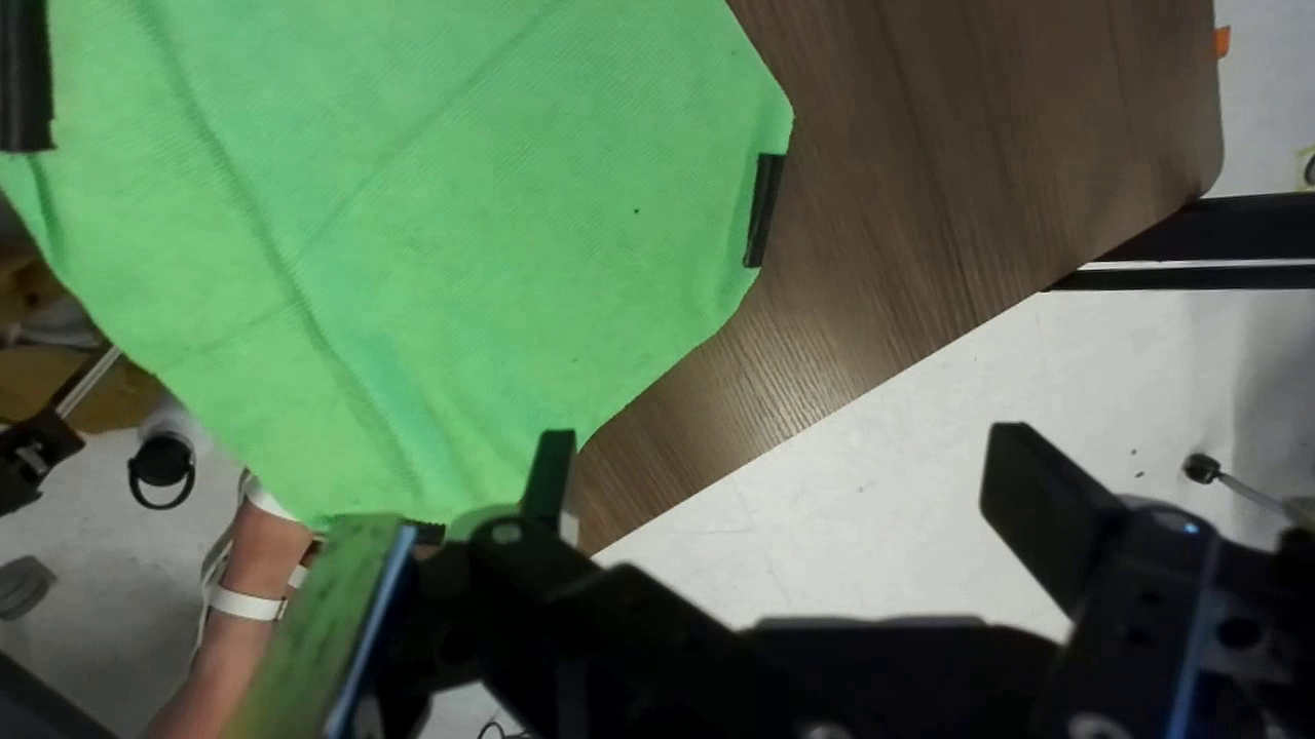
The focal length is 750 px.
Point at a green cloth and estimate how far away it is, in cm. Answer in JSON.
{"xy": [381, 206], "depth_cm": 28.5}
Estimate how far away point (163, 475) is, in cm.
76.3
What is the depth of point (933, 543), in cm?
155.2
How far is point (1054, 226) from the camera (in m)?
0.374
